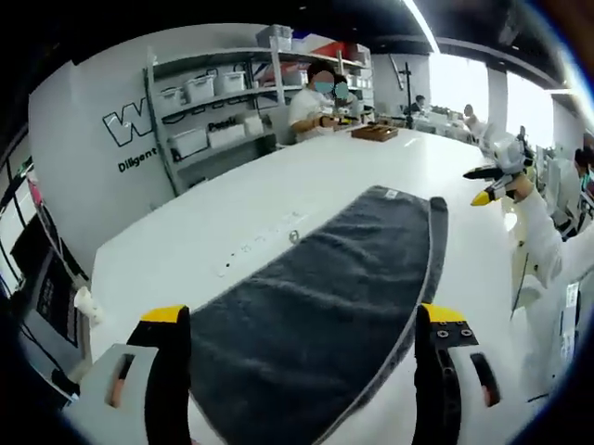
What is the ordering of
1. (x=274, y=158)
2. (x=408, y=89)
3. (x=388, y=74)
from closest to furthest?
(x=274, y=158) < (x=408, y=89) < (x=388, y=74)

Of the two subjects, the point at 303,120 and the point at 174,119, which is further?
the point at 174,119

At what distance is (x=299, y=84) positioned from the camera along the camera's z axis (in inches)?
92.50

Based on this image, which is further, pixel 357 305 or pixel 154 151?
pixel 154 151

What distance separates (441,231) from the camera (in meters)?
0.391

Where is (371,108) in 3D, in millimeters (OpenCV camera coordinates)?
(1737, -2788, 4034)

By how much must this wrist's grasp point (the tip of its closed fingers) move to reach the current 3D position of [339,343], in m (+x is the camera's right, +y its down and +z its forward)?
(0.058, 0.126, 0.120)

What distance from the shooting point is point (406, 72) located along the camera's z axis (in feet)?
4.500

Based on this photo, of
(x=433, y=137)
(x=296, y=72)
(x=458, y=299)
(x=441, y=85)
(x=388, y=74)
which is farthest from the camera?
(x=388, y=74)

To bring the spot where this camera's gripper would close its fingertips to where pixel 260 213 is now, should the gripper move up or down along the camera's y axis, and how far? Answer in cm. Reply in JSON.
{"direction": "up", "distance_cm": 7.6}

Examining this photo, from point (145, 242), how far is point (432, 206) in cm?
93.4

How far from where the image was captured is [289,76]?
235.5cm

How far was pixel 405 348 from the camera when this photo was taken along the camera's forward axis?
0.704 feet

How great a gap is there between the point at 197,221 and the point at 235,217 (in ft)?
0.474

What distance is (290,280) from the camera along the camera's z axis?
35.4 cm

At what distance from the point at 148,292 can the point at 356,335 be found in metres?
0.467

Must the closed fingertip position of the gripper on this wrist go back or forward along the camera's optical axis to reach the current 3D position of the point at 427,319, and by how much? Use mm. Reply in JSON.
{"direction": "back", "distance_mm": 43}

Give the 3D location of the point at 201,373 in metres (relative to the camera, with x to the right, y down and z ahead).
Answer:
(-0.155, 0.236, 0.210)

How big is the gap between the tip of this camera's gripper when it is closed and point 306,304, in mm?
203

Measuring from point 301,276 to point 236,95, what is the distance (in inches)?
83.42

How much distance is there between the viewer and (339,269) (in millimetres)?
360

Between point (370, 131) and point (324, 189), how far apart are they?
86.1 cm

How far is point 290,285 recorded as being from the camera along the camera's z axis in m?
0.344

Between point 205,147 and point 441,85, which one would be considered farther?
point 441,85

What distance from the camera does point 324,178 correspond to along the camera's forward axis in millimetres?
721

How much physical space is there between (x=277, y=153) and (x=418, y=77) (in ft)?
18.144

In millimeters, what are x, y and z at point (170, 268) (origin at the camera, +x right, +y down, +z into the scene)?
(-337, 119, 417)
